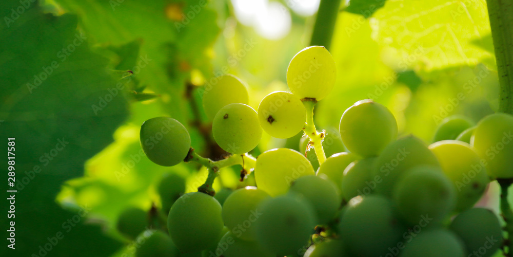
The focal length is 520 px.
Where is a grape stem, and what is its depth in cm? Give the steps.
Pixel: (219, 165)
Opposite edges: (183, 161), (256, 163)
Size in pixels = √((256 − 183)² + (163 − 161)²) = 73 px
True size ≈ 2.0 cm
Depth = focal length × true size / size in pixels = 520 × 2.0 / 73 = 14.2 cm
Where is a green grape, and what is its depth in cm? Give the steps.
Pixel: (462, 171)
Opposite edges: (447, 140), (476, 202)
Size in pixels = √((476 − 447)² + (202 − 140)²) = 68 px
True size ≈ 1.6 cm
Depth = focal length × true size / size in pixels = 520 × 1.6 / 68 = 12.2 cm
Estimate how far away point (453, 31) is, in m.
0.191
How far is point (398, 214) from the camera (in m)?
0.111
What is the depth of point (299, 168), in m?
0.133
